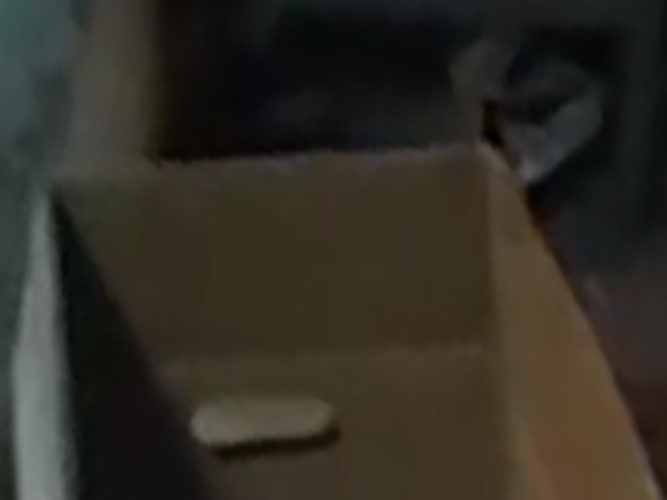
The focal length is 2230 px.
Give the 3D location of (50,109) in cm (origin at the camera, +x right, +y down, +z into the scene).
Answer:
(-18.1, -9.0, 142.0)

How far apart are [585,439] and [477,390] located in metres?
0.165

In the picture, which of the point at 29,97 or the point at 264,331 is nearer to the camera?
the point at 264,331

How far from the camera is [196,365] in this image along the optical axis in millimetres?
1269

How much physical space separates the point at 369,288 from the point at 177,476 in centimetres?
17.4

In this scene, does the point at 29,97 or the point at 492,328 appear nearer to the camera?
the point at 492,328

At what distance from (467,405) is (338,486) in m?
0.095

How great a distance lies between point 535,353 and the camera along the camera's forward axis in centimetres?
121.8

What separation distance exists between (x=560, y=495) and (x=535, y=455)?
78 millimetres

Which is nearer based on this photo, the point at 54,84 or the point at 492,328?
the point at 492,328

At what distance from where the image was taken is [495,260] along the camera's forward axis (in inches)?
48.17

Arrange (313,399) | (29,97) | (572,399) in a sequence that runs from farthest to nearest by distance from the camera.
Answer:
(29,97) > (313,399) > (572,399)

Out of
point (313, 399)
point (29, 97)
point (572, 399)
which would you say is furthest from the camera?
point (29, 97)

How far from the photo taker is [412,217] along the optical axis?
3.971ft

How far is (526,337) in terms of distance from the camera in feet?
4.016

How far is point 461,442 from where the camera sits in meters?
1.280

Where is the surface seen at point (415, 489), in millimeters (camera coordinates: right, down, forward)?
(47, 138, 1294)

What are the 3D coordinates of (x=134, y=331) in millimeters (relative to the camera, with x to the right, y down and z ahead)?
(-113, 46, 1262)

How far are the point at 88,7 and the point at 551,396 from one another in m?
0.431

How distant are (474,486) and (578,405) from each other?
0.593 ft

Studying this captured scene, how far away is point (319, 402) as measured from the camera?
127.1cm

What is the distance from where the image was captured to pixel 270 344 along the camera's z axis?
4.127 ft

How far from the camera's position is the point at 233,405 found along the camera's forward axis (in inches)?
50.48
